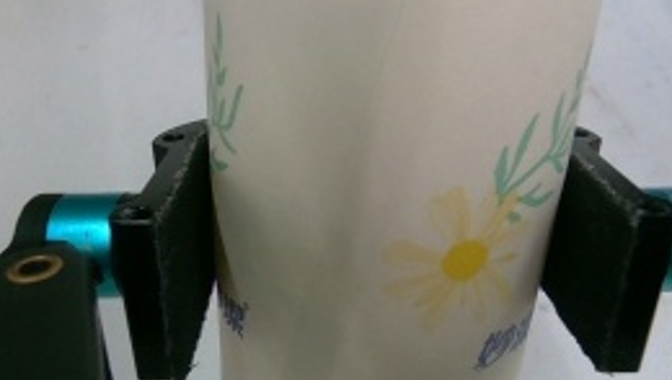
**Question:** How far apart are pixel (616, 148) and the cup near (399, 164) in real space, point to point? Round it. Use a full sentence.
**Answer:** The 3D distance between pixel (616, 148) and the cup near (399, 164) comes to 8 inches.

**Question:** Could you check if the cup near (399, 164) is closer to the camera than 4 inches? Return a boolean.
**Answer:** true

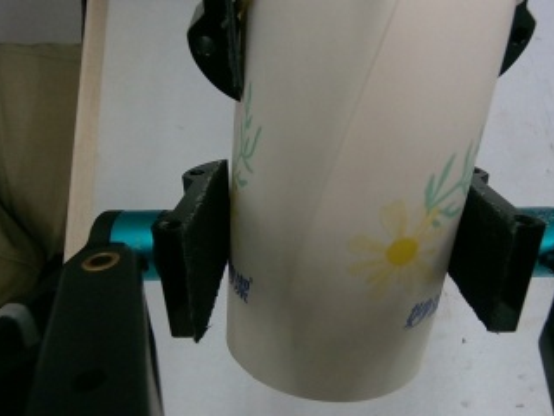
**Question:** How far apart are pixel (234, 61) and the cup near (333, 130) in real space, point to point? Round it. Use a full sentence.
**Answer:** The 3D distance between pixel (234, 61) and the cup near (333, 130) comes to 1 inch.

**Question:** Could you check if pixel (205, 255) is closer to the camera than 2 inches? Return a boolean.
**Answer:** false

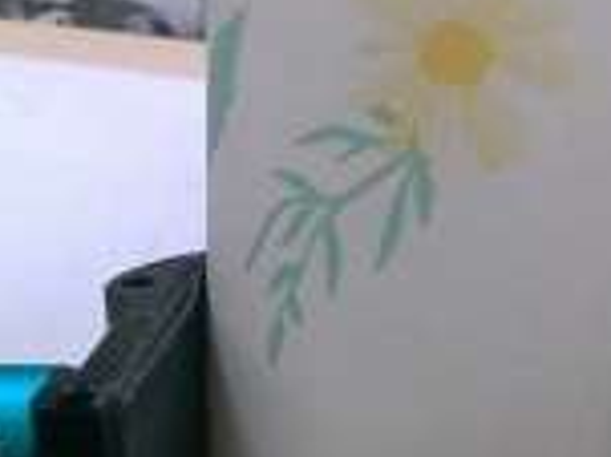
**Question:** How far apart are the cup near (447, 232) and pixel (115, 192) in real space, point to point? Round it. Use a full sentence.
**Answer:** The 3D distance between the cup near (447, 232) and pixel (115, 192) comes to 13 inches.

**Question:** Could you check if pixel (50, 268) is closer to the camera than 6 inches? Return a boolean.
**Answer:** false

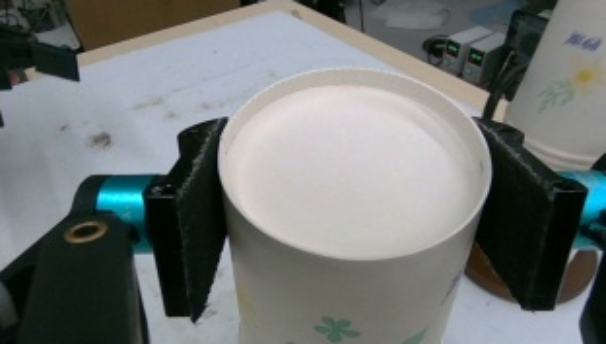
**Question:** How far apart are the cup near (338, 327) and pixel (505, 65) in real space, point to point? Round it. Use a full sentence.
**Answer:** The 3D distance between the cup near (338, 327) and pixel (505, 65) comes to 64 inches.

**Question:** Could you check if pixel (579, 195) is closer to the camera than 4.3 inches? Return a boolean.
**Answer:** true

